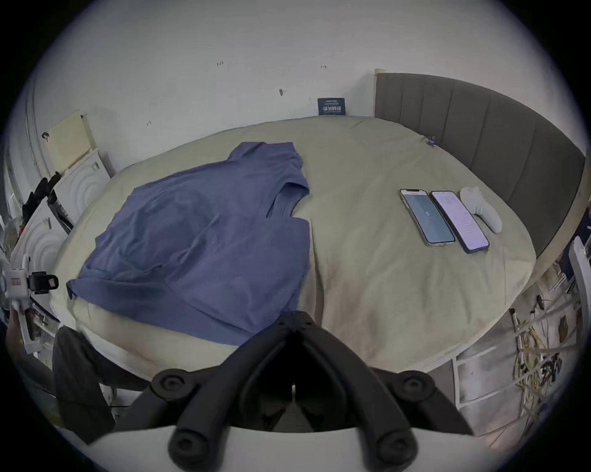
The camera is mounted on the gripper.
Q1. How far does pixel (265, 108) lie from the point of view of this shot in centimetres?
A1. The camera is 90.4 centimetres from pixel (265, 108).

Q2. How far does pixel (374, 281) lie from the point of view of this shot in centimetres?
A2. The camera is 20.4 centimetres from pixel (374, 281).

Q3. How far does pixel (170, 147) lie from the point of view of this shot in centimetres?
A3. The camera is 97.7 centimetres from pixel (170, 147).

